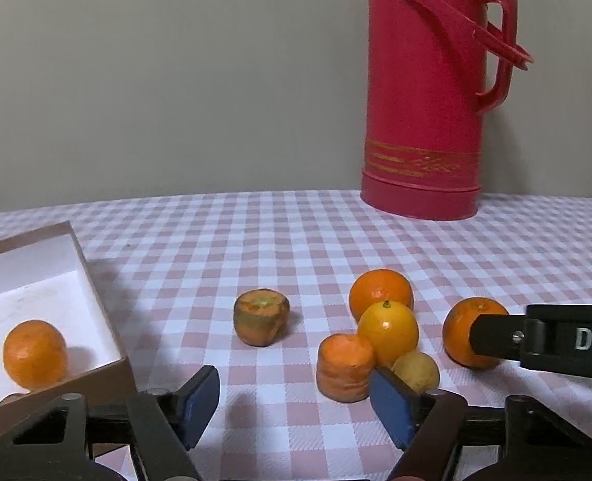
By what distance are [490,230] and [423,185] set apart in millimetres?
91

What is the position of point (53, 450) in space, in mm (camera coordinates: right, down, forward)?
(-50, 42, 60)

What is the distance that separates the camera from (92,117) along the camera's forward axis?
0.491 metres

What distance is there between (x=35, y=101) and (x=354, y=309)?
1.841 feet

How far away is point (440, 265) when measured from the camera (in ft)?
1.026

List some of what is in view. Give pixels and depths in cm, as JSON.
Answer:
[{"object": "tall red thermos", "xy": [430, 77], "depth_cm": 36.6}, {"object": "yellow-orange fruit", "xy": [388, 334], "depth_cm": 18.3}, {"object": "greenish-brown chunk", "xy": [261, 317], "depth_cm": 20.9}, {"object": "orange chunk", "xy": [345, 367], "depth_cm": 16.9}, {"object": "small yellowish fruit", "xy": [417, 371], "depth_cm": 16.3}, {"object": "brown box", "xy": [108, 326], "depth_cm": 16.2}]

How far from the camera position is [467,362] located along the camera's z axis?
18.8 centimetres

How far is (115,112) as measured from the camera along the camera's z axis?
493 mm

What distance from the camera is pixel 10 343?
0.157 m

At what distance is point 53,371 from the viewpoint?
163mm

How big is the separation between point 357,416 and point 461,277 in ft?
0.573

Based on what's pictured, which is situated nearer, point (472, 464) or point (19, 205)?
point (472, 464)

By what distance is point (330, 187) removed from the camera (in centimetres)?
55.3

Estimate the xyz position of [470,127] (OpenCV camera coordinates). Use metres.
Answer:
(0.192, -0.130, 0.388)

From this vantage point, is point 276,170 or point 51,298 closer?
point 51,298

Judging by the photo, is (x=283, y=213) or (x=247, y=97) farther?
(x=247, y=97)

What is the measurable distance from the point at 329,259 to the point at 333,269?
0.018 m

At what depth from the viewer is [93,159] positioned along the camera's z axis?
513 millimetres
